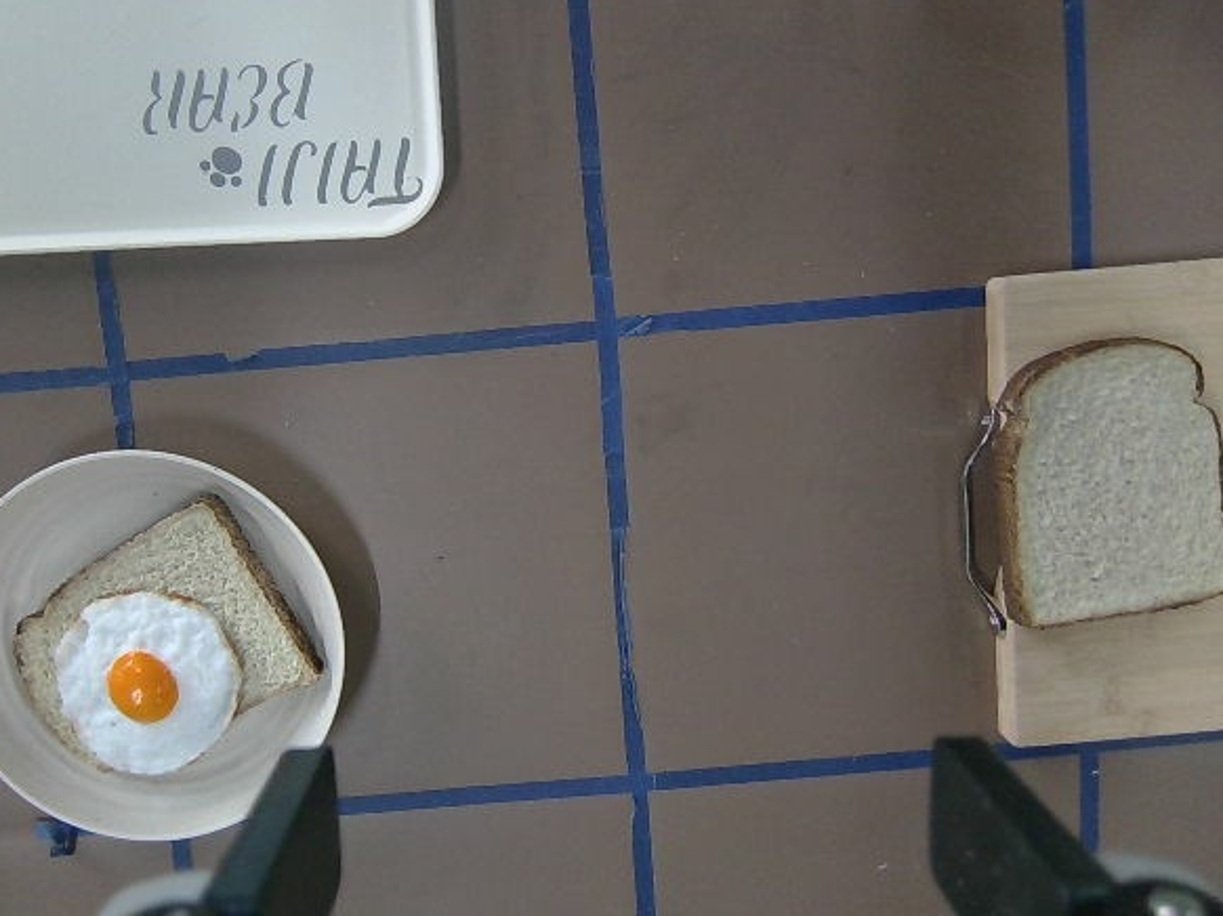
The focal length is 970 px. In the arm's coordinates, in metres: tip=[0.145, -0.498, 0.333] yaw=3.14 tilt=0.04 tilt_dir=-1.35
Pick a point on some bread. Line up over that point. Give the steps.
Bread: at (1108, 433)
Spot straight below the gripper: (586, 488)
Gap right in the image: about 0.249 m
Gap up in the image: about 0.025 m
Image right, in the arm's axes = (cos(yaw), sin(yaw)) = (cos(3.14), sin(3.14)) = (-1.000, 0.002)
Image up, in the arm's axes = (-sin(yaw), cos(yaw)) = (-0.002, -1.000)
Move = gap right * image right + gap up * image up = 0.249 * (-1.000, 0.002) + 0.025 * (-0.002, -1.000) = (-0.249, -0.025) m
New position = tip + move = (0.145, -0.498) + (-0.249, -0.025) = (-0.104, -0.523) m
Distance to move = sqrt((-0.249)^2 + (-0.025)^2) = 0.250 m
Lined up to begin with (within 0.02 m)? 0.250 >= 0.02, so no
